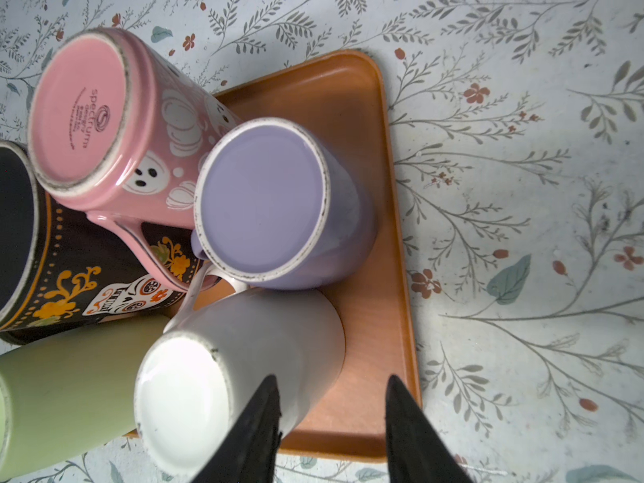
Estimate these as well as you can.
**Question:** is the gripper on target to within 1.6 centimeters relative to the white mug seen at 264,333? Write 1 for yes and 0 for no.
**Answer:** 0

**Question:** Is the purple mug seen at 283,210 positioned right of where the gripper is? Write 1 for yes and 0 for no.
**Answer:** 0

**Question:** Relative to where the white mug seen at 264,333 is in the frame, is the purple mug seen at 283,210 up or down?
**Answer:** up

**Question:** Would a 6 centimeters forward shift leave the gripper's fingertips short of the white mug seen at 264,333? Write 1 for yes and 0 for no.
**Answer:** 0

